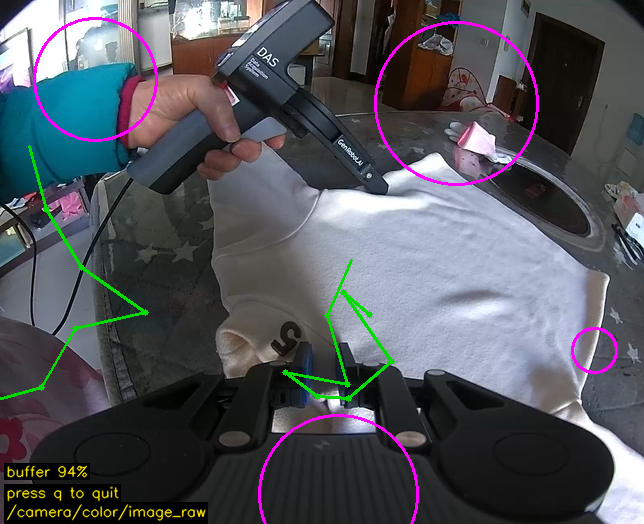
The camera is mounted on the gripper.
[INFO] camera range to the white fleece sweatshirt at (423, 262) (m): 0.229
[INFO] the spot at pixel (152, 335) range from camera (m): 0.169
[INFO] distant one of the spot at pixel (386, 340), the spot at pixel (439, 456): spot at pixel (386, 340)
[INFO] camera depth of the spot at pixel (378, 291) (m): 0.205
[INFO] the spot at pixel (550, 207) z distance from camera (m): 0.363
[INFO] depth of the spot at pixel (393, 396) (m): 0.073
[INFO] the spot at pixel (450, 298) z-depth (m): 0.206
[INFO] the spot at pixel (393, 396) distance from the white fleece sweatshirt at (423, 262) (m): 0.174
